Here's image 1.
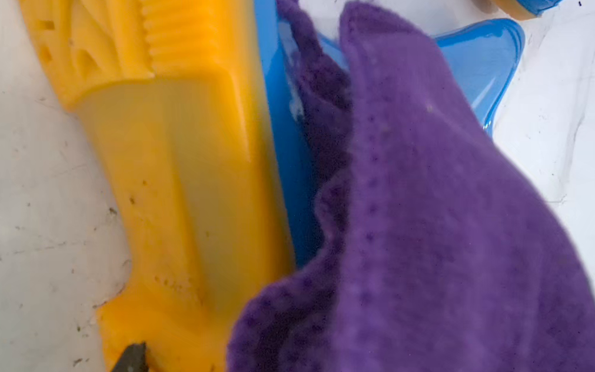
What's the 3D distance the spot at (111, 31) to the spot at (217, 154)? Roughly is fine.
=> 3 cm
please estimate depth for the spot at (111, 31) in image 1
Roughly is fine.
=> 7 cm
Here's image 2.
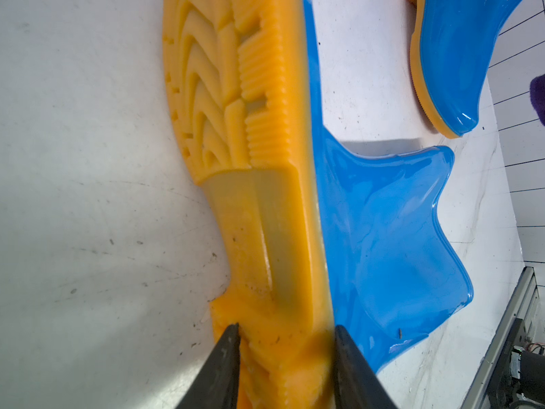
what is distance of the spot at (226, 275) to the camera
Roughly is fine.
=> 13 cm
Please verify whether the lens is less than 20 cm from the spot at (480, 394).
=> no
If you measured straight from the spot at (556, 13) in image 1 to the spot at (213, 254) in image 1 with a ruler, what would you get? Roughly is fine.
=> 47 cm
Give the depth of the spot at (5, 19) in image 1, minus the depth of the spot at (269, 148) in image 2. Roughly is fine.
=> 3 cm
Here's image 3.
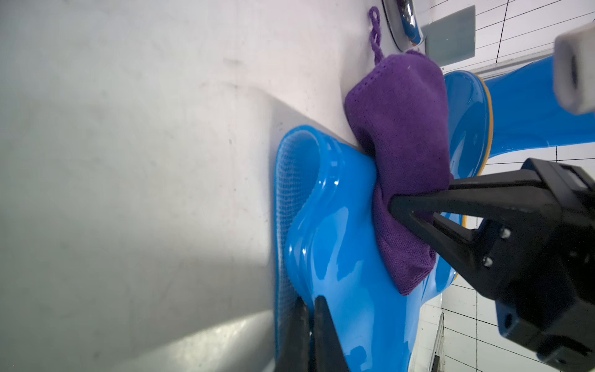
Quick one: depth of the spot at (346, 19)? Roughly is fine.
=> 14 cm
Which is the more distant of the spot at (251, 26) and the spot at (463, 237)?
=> the spot at (463, 237)
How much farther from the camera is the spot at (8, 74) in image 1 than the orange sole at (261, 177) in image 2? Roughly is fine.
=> 2 cm
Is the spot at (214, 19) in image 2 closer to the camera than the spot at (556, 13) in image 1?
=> yes
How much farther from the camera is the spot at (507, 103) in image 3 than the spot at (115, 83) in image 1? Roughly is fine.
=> 26 cm
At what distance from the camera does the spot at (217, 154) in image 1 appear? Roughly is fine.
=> 7 cm
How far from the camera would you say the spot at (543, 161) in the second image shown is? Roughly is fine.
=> 47 cm
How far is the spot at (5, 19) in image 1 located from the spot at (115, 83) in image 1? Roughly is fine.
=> 5 cm
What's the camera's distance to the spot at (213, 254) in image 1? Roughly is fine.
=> 8 cm
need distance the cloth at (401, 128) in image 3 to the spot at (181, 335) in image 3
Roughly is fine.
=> 14 cm
